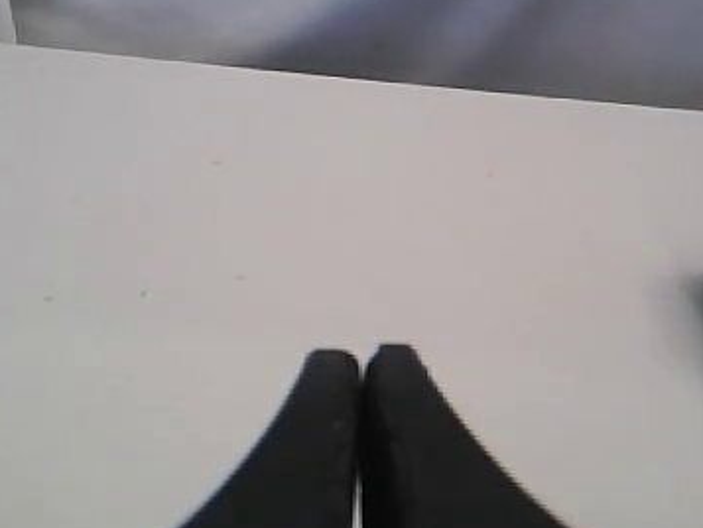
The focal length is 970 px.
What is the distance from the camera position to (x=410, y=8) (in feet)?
2.72

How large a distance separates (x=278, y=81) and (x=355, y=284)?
0.818 feet

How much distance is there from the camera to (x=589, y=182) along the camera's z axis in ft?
1.93

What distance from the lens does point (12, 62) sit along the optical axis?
67.2 centimetres

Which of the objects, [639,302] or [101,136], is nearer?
[639,302]

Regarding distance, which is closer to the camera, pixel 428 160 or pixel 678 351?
pixel 678 351

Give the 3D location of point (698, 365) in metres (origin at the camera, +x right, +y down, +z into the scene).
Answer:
(0.158, 0.046, 0.447)

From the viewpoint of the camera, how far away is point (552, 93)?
885 millimetres

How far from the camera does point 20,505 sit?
35.6cm

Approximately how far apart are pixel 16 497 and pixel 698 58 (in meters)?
0.71

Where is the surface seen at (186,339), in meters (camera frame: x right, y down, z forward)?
(-0.074, 0.034, 0.438)

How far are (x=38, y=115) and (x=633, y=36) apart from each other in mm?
519

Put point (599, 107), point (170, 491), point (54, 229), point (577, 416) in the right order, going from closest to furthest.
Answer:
1. point (170, 491)
2. point (577, 416)
3. point (54, 229)
4. point (599, 107)

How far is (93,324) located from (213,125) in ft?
0.69

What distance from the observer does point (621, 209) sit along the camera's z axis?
1.845 ft

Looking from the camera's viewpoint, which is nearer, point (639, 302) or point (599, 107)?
point (639, 302)

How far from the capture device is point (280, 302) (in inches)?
18.28

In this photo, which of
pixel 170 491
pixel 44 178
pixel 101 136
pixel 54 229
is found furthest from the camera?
pixel 101 136

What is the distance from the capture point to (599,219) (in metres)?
0.55

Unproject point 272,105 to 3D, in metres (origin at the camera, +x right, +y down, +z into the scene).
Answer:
(-0.053, -0.107, 0.646)

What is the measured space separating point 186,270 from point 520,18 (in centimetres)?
48.1

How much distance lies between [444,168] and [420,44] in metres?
0.29

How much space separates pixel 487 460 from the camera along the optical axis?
89 mm
